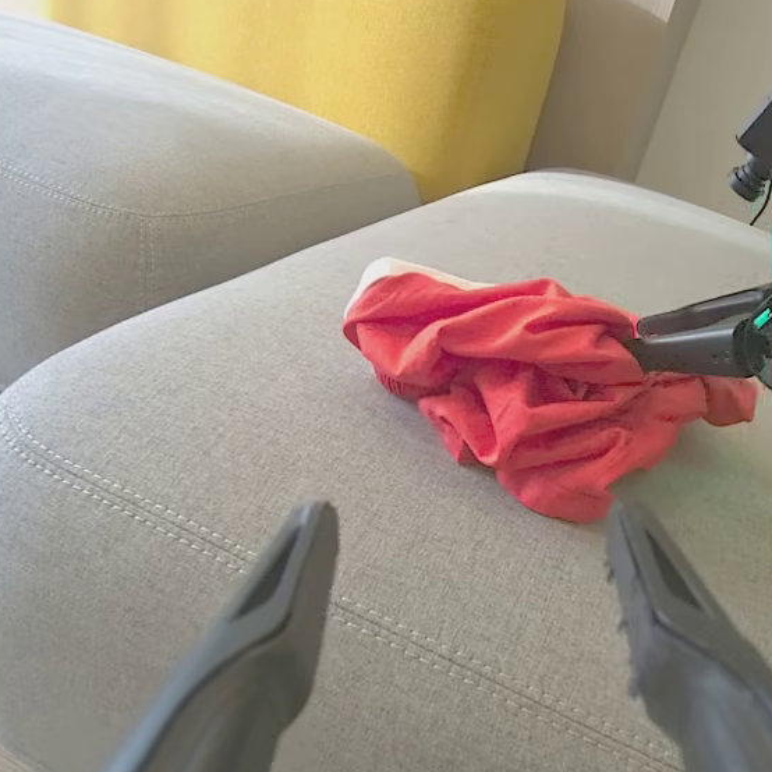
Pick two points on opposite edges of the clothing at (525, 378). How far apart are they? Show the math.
Real size ≈ 16.9 cm
Endpoints: (361, 285), (663, 457)
Apparent size = √((663 - 361)² + (457 - 285)²) = 348 px
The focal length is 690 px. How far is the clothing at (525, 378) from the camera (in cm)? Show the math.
Distance from the camera = focal length · real size / apparent size = 690 · 16.9 / 348 = 33.5 cm
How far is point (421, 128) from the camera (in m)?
0.975
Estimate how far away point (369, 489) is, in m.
0.324
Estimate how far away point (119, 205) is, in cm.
58.8
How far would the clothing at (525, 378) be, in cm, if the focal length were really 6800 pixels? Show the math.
Distance from the camera = focal length · real size / apparent size = 6800 · 16.9 / 348 = 330.2 cm
